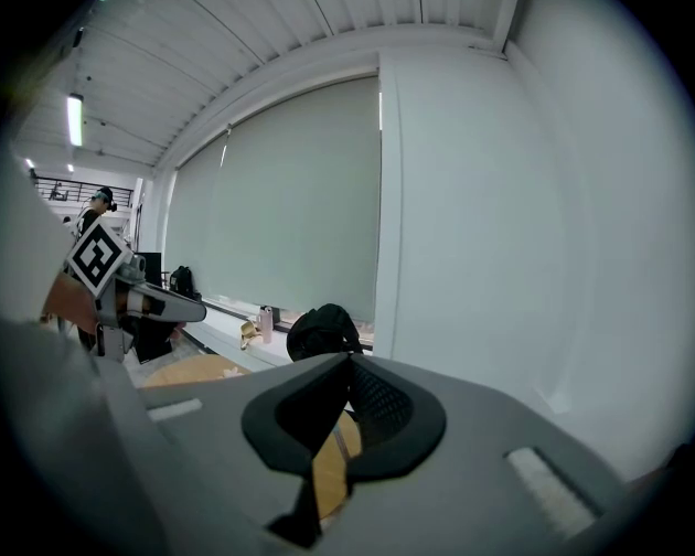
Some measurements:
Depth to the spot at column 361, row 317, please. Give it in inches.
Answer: 40.1 in
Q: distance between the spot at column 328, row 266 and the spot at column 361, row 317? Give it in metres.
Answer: 0.381 m
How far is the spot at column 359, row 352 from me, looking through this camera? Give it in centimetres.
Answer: 86.3 cm
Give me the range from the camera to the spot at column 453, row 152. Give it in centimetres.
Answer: 58.1 cm
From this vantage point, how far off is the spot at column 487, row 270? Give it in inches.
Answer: 23.2 in
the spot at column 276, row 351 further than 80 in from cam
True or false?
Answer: false
